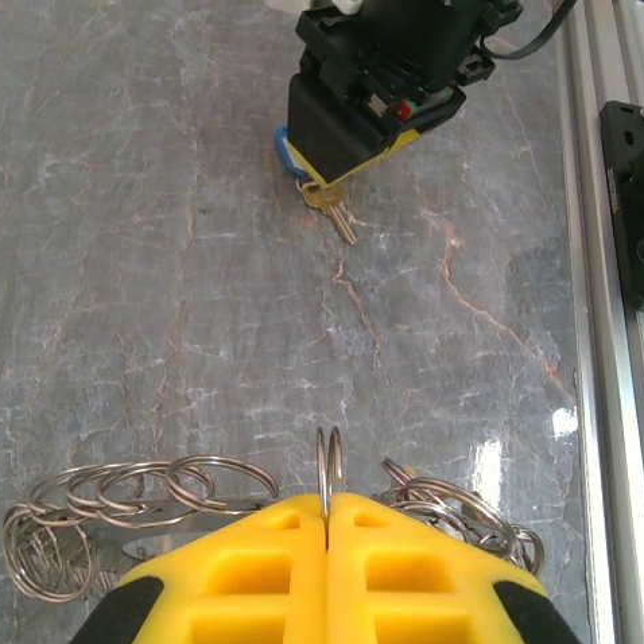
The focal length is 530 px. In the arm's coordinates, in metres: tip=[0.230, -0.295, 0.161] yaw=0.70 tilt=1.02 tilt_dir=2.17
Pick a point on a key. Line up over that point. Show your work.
Key: pixel (332, 209)
Going straight down, the gripper lands at: (277, 599)
Offset right in the image ≈ 0.026 m
Offset up in the image ≈ 0.219 m
Image right, in the arm's axes = (cos(yaw), sin(yaw)) = (cos(0.70), sin(0.70)) = (0.765, 0.644)
Image up, in the arm's axes = (-sin(yaw), cos(yaw)) = (-0.644, 0.765)
Move = offset right × image right + offset up × image up = 0.026 × (0.765, 0.644) + 0.219 × (-0.644, 0.765) = (-0.121, 0.184) m
New position = tip + move = (0.230, -0.295) + (-0.121, 0.184) = (0.109, -0.111) m
Distance to move = √((-0.121)² + 0.184²) = 0.220 m
Already lined up (within 0.02 m)? 0.220 ≥ 0.02, so no
